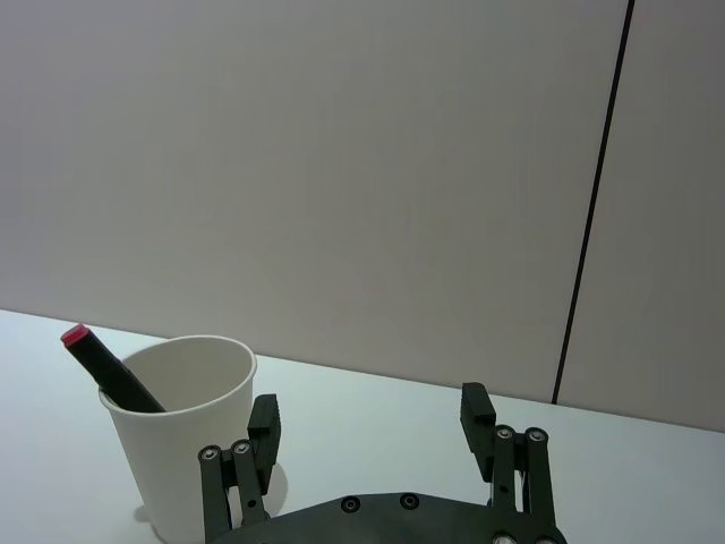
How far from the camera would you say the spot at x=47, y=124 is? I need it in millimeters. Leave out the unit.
475
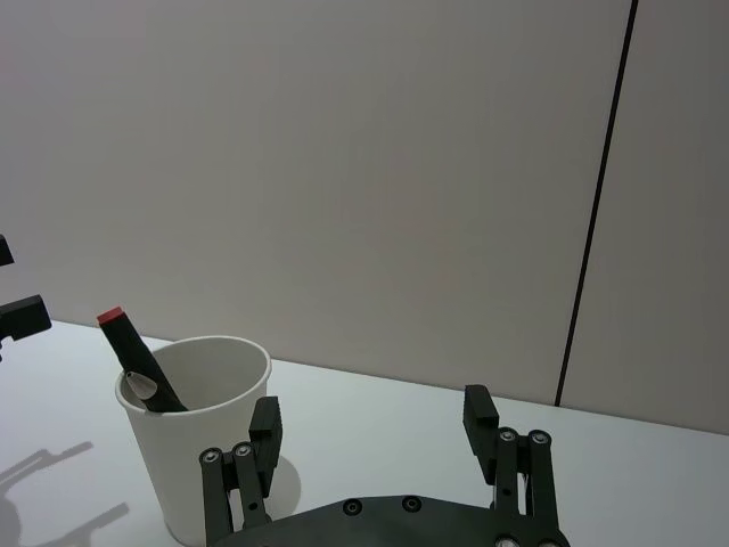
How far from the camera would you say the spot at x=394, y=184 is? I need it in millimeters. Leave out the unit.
402
